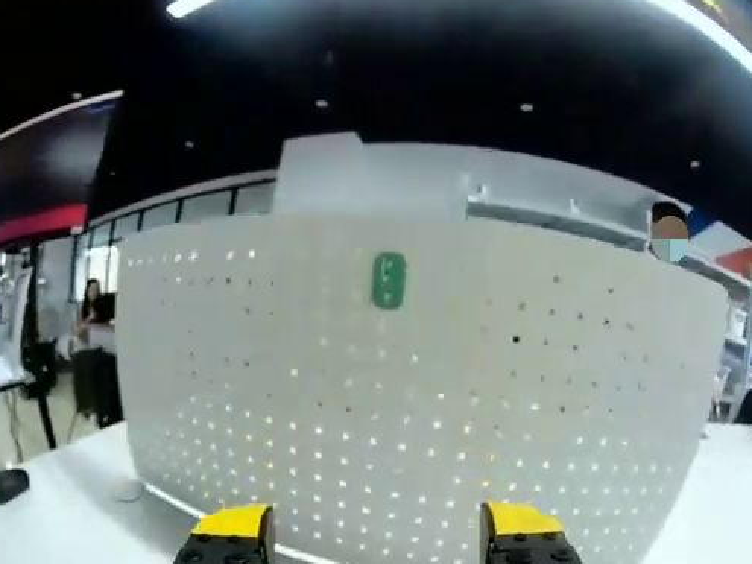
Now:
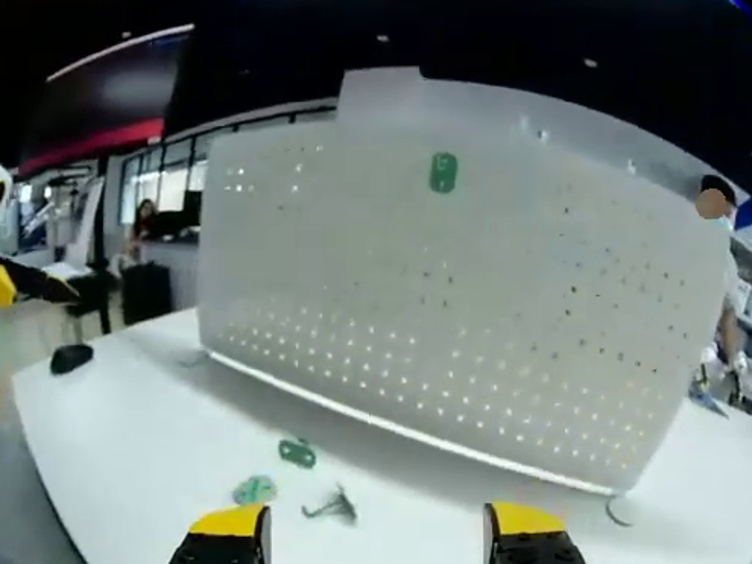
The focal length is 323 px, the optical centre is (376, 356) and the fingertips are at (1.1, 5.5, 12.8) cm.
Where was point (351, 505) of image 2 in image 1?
out of view
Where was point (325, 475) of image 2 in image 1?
out of view
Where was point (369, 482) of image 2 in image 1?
out of view
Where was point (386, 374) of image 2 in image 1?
[343, 505]
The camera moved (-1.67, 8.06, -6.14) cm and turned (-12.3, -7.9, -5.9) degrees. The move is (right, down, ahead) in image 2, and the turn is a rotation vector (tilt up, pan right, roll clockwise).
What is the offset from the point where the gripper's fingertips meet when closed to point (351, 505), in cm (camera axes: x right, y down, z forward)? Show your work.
In image 1: out of view, so can't triangulate
Estimated depth ~ 27.7 cm
Right of the camera ~ -2.3 cm
Down from the camera ~ 13.9 cm
From the fingertips = (right, down, depth) - fingertips = (-2.3, 13.9, 27.7) - (1.1, 5.5, 12.8) = (-3.4, 8.4, 14.9) cm
Between the fingers? no
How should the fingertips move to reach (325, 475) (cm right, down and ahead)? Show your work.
In image 1: out of view, so can't triangulate
Estimated depth ~ 32.1 cm
Right of the camera ~ -5.3 cm
Down from the camera ~ 12.5 cm
From the fingertips = (right, down, depth) - fingertips = (-5.3, 12.5, 32.1) - (1.1, 5.5, 12.8) = (-6.4, 7.0, 19.3) cm
Between the fingers? no
